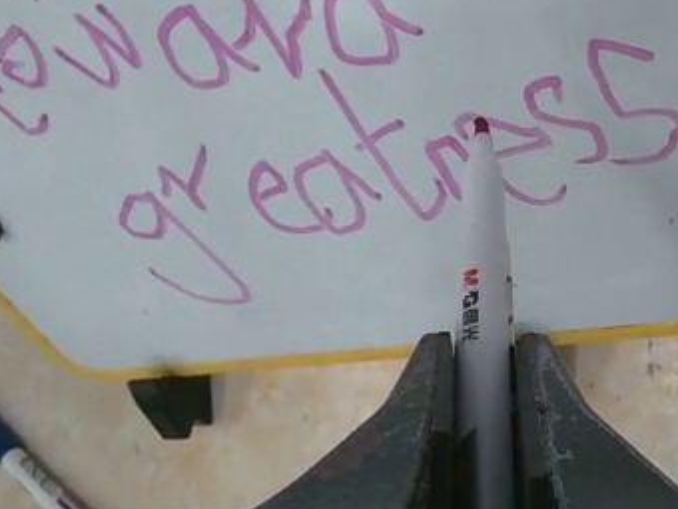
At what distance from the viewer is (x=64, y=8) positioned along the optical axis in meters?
0.249

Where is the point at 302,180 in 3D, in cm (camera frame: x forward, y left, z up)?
(26.6, 1.0, 2.2)

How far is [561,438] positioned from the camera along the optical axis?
0.303 ft

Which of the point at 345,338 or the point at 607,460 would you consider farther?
the point at 345,338

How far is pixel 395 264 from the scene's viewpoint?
0.278m

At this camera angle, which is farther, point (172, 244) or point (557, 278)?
point (172, 244)

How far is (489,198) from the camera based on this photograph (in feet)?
0.524

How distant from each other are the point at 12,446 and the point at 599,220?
30.6cm

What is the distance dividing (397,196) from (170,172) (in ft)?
0.238

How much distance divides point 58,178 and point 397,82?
0.421 feet

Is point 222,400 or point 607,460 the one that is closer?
point 607,460

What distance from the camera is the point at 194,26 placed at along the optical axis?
0.238m

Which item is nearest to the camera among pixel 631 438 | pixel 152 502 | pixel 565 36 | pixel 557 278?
pixel 565 36

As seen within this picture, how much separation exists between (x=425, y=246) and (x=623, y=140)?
0.249 ft

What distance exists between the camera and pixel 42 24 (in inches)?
10.08

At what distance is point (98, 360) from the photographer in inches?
14.72

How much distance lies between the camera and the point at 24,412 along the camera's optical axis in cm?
43.6

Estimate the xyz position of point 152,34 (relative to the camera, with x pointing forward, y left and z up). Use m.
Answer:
(0.244, 0.048, 0.059)

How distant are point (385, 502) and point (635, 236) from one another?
180mm

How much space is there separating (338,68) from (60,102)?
0.092m

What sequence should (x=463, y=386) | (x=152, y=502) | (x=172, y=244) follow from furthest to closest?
(x=152, y=502), (x=172, y=244), (x=463, y=386)

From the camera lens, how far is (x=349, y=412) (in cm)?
34.3

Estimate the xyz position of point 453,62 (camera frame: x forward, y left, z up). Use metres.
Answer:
(0.217, -0.030, 0.049)
